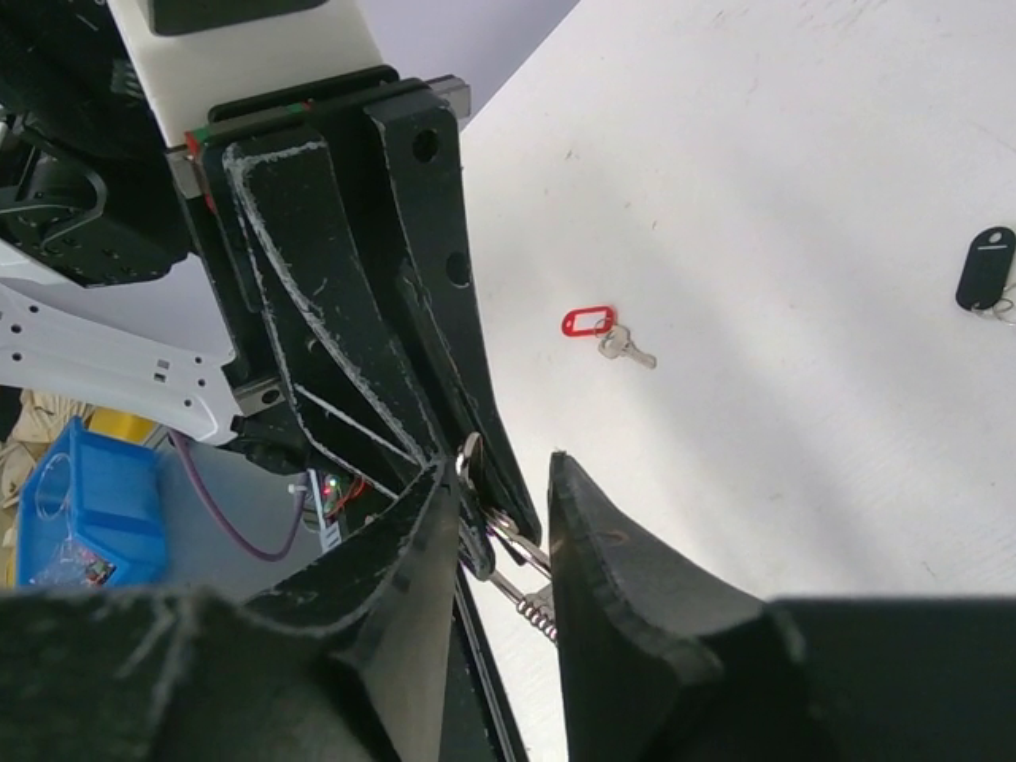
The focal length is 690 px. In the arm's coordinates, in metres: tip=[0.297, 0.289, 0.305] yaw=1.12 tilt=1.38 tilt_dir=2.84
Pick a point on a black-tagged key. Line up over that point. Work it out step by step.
Black-tagged key: pixel (991, 253)
Spot straight below the gripper: (861, 608)
Error right in the picture ~ 0.104 m
Error up in the picture ~ 0.171 m
Picture right, in the arm's axes = (cos(yaw), sin(yaw)) = (cos(1.12), sin(1.12)) = (0.436, 0.900)
Picture up, in the arm's axes = (-sin(yaw), cos(yaw)) = (-0.900, 0.436)
Move = error right * picture right + error up * picture up = 0.104 * (0.436, 0.900) + 0.171 * (-0.900, 0.436) = (-0.109, 0.168) m
Target = tip + move = (0.297, 0.289) + (-0.109, 0.168) = (0.188, 0.457) m
Distance to move = sqrt((-0.109)**2 + 0.168**2) = 0.200 m
Lined up before the move (within 0.02 m)? 0.200 >= 0.02, so no
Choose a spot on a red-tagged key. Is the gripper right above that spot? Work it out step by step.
Red-tagged key: pixel (589, 321)
Spot straight below the gripper: (861, 608)
Error right in the picture ~ -0.148 m
Error up in the picture ~ 0.226 m
Picture right, in the arm's axes = (cos(yaw), sin(yaw)) = (cos(1.12), sin(1.12)) = (0.436, 0.900)
Picture up, in the arm's axes = (-sin(yaw), cos(yaw)) = (-0.900, 0.436)
Move = error right * picture right + error up * picture up = -0.148 * (0.436, 0.900) + 0.226 * (-0.900, 0.436) = (-0.268, -0.035) m
Target = tip + move = (0.297, 0.289) + (-0.268, -0.035) = (0.029, 0.254) m
Distance to move = sqrt((-0.268)**2 + (-0.035)**2) = 0.270 m
Lined up (within 0.02 m)? 0.270 >= 0.02, so no
